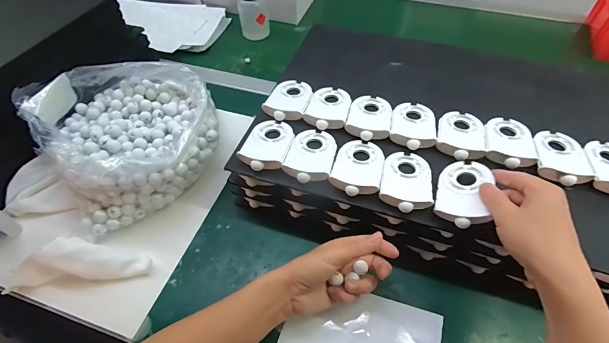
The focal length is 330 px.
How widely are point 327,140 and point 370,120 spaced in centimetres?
7.0

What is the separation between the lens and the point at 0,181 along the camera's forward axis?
468 mm

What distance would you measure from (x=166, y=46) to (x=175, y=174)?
389mm

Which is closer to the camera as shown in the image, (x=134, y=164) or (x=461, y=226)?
(x=461, y=226)

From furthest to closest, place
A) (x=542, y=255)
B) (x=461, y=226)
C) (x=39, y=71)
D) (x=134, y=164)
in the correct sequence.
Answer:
(x=39, y=71) > (x=134, y=164) > (x=461, y=226) > (x=542, y=255)

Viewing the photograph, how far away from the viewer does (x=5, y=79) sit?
17.57 inches

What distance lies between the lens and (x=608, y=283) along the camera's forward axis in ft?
1.13

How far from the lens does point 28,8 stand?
60.3cm

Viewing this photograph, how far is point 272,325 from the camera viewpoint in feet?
1.13

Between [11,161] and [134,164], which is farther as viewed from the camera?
[11,161]

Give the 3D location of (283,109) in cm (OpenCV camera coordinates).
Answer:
(-2.9, -8.6, 47.0)

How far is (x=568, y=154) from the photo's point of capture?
1.341 ft

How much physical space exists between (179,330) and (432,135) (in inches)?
14.64

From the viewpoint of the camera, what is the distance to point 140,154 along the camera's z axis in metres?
0.44

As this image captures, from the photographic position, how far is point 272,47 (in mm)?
727

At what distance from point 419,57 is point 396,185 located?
0.868 feet

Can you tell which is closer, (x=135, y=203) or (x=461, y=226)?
(x=461, y=226)

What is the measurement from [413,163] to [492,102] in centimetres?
19.9

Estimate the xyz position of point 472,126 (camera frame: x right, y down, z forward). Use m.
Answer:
(0.224, -0.059, 0.445)

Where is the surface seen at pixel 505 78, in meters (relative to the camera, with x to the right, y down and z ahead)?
(0.310, -0.142, 0.517)

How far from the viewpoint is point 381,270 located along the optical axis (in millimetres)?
354

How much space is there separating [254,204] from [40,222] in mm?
297

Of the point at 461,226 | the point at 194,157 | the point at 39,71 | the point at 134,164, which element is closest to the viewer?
the point at 461,226
